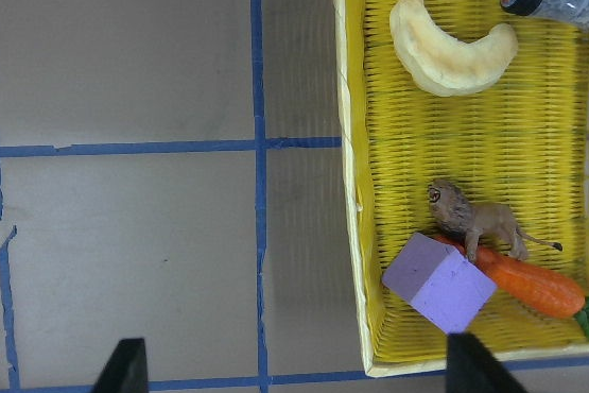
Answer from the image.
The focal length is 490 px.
- How much approach distance remains between the fingertips and the yellow tray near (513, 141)?
(a) 14 centimeters (b) 68 centimeters (c) 150 centimeters (d) 31 centimeters
- d
- In the image from the wrist camera, what shift lines the gripper up on the yellow tray?
(a) left: 23 centimeters, down: 5 centimeters (b) right: 23 centimeters, up: 5 centimeters (c) right: 23 centimeters, down: 5 centimeters (d) left: 23 centimeters, up: 5 centimeters
- b
- lateral offset of the purple block from the gripper fingers?
(a) right: 13 centimeters (b) left: 13 centimeters
- a
- How far does the arm still need to advance before the fingertips are even with the purple block?
(a) 52 centimeters (b) 24 centimeters (c) 11 centimeters
- b
